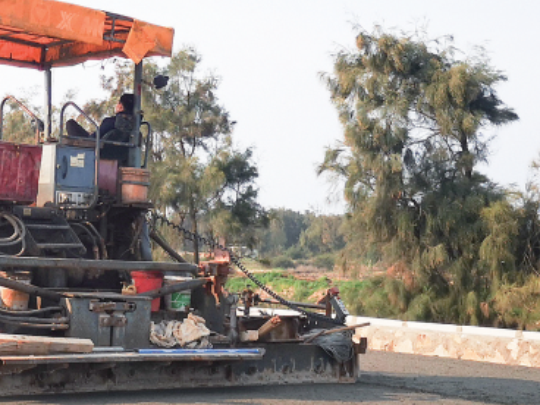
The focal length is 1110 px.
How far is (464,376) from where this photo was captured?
457 inches

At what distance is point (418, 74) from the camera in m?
21.9

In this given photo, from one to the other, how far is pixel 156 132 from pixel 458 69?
751cm

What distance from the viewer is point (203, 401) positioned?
27.9 feet

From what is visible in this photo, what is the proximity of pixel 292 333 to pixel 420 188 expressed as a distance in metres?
12.0

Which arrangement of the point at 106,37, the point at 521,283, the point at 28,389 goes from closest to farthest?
the point at 28,389 < the point at 106,37 < the point at 521,283

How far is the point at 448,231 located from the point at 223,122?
6.80m

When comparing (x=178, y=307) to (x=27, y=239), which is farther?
(x=178, y=307)

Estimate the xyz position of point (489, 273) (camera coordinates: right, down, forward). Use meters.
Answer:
(3.84, 1.27, 20.90)

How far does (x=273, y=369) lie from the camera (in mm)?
9678

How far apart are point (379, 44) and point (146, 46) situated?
12.8 meters

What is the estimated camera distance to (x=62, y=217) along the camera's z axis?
30.9ft

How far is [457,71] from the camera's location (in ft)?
69.8

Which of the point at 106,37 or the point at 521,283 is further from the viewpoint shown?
the point at 521,283

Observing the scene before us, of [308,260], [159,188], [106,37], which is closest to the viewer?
[106,37]

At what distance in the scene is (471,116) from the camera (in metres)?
21.2

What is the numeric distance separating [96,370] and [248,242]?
1727cm

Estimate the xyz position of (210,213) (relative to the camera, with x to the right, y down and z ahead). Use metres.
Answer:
(-1.34, 0.25, 25.12)

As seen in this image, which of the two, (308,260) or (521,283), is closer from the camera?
(521,283)

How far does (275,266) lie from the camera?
100 ft

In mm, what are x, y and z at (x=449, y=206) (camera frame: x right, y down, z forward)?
(3188, 66, 21063)

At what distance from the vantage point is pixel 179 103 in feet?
84.5

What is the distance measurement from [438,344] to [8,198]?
6766 mm
